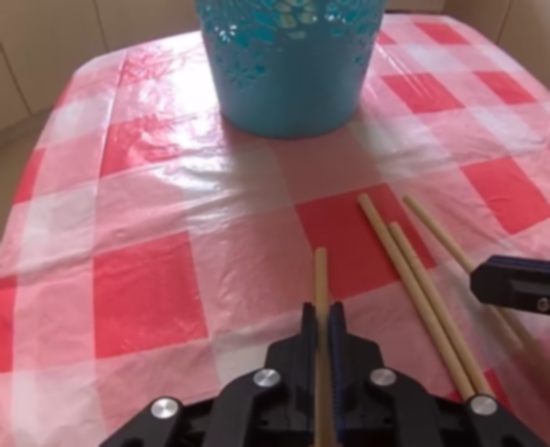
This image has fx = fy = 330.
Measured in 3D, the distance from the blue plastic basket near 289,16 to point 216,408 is 152 millimeters.
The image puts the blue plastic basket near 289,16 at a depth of 130 millimeters.
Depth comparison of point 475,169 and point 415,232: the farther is point 475,169.
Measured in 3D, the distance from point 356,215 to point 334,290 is 44 millimeters.
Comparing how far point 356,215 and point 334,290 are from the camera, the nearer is point 334,290.
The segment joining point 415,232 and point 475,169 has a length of 73 millimeters.
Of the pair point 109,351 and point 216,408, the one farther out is point 109,351.
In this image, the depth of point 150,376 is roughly 118 millimeters.
